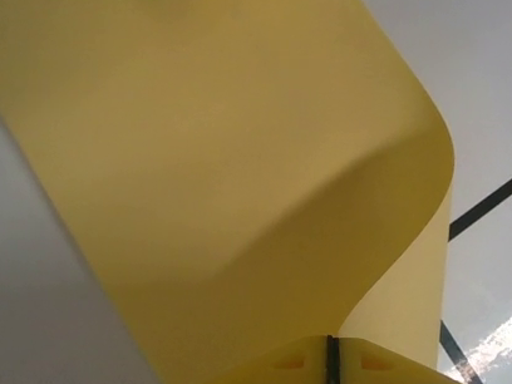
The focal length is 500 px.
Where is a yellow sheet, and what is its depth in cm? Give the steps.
Location: (237, 151)
Edges: (51, 197), (364, 9)
Span in pixels = √((364 - 51)² + (197 - 9)²) = 365 px
Actual span ≈ 9.8 cm
Distance = focal length · actual span / span in pixels = 500 · 9.8 / 365 = 13.4 cm
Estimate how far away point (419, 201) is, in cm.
14.0
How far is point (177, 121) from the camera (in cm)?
12.9
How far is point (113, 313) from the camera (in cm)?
11.9
